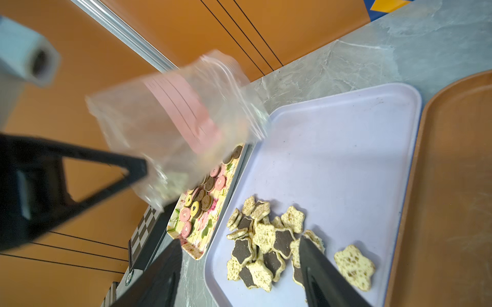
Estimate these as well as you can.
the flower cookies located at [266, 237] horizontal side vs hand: right
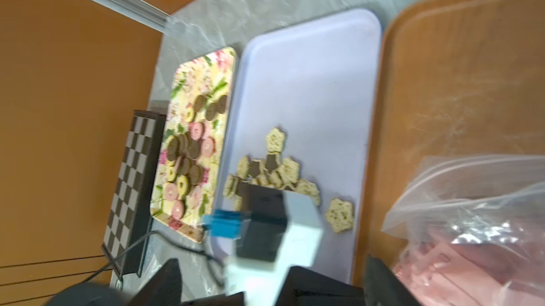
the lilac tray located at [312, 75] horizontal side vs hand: right
